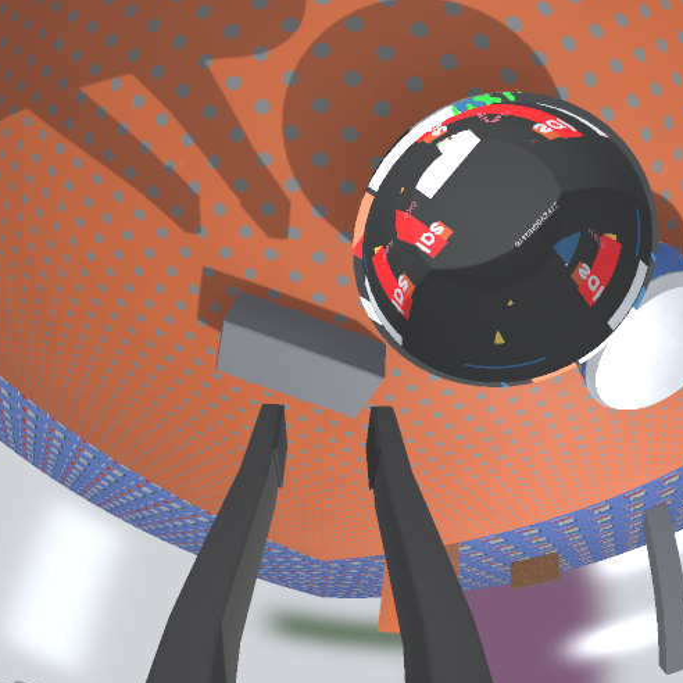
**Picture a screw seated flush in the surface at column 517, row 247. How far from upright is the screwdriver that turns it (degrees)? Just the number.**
0

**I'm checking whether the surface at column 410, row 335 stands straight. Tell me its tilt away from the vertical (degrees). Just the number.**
6

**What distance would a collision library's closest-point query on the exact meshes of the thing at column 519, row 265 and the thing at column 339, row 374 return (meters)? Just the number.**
0.032

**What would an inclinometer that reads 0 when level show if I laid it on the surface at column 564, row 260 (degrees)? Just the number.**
47

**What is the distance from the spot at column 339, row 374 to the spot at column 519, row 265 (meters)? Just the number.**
0.095

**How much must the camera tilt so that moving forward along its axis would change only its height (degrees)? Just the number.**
41

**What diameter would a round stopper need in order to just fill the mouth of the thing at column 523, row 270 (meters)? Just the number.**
0.098

